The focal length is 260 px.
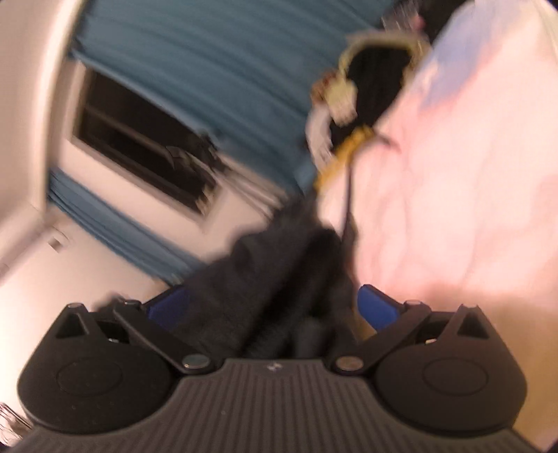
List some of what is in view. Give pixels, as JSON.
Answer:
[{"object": "dark garment", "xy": [264, 278]}]

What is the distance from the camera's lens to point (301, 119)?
131.6 cm

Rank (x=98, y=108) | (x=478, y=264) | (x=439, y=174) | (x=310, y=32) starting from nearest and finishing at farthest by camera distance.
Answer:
(x=478, y=264) → (x=439, y=174) → (x=310, y=32) → (x=98, y=108)

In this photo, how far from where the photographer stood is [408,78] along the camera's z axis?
27.06 inches

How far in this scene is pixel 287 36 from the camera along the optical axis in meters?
1.065

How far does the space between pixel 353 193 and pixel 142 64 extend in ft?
4.927

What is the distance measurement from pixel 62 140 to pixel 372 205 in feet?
7.801

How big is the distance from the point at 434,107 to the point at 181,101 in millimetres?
1385

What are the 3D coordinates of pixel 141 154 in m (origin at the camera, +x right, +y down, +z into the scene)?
(-1.002, -0.545, 1.698)

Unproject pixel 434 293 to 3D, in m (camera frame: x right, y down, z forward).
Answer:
(0.122, 0.050, 0.168)

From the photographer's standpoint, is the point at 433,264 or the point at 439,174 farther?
the point at 439,174

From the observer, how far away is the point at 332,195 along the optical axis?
1.412 ft

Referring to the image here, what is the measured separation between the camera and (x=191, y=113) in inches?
51.27

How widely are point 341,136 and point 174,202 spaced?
4.536 ft

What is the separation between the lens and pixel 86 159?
1.623m

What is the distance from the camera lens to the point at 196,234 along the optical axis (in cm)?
190.7

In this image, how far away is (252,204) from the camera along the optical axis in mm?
1343

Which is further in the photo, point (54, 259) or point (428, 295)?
point (54, 259)
